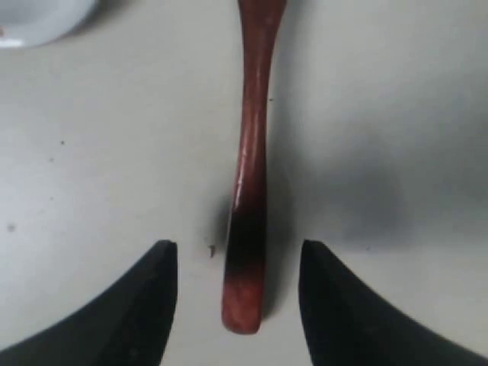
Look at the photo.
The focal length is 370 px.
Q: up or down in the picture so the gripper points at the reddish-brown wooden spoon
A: Up
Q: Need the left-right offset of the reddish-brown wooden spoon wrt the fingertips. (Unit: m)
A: Right 0.007 m
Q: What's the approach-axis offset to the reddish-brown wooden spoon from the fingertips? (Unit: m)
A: 0.025 m
